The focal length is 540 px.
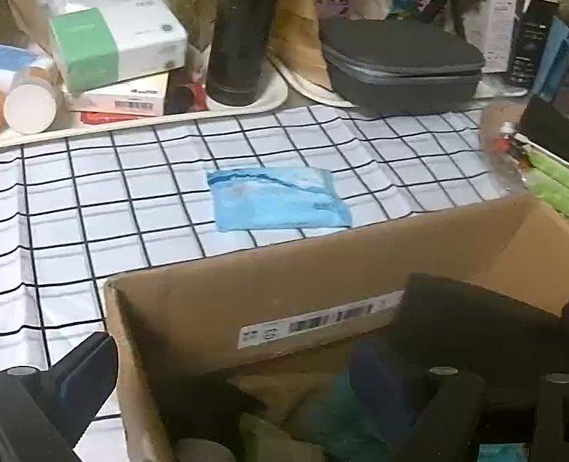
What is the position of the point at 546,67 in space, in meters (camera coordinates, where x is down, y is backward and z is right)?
(-0.246, -0.717, 0.406)

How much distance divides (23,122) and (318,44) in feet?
1.106

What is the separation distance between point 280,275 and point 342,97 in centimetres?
44.0

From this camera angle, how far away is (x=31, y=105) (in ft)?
1.495

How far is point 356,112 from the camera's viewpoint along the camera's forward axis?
0.633 metres

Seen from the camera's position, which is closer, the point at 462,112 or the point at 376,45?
the point at 376,45

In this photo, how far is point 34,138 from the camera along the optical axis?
46.9cm

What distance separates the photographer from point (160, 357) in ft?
0.796

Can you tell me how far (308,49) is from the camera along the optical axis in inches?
23.94

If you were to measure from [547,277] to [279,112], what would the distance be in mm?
378

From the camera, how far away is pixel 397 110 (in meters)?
0.649

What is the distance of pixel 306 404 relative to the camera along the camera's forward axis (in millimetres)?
303

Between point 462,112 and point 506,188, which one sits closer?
point 506,188

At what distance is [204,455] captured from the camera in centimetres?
25.8

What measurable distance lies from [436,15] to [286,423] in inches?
26.18

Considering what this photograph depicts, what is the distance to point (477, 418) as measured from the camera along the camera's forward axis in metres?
0.082

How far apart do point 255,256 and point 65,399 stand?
13.7cm

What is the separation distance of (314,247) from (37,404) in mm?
171

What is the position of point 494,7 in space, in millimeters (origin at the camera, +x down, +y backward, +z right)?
(-322, -686, 313)

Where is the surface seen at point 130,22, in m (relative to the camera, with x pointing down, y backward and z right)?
(-0.217, -0.507, -0.158)

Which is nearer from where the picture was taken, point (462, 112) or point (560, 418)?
point (560, 418)

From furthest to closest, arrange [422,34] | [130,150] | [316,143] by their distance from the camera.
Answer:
[422,34] → [316,143] → [130,150]

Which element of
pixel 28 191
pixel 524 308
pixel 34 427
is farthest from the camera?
pixel 28 191
